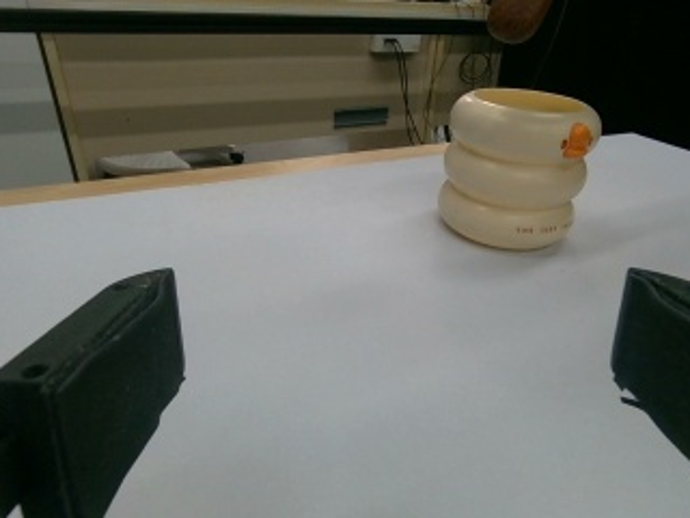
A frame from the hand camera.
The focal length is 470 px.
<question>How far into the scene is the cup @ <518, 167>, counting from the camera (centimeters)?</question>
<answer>31.2cm</answer>
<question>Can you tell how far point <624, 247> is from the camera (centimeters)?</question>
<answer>36.0cm</answer>
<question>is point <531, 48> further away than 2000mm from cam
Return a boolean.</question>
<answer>false</answer>
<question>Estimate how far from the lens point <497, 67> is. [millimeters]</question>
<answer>1771mm</answer>
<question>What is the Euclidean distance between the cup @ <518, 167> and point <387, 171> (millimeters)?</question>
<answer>182mm</answer>
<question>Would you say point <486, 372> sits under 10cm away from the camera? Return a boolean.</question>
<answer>false</answer>
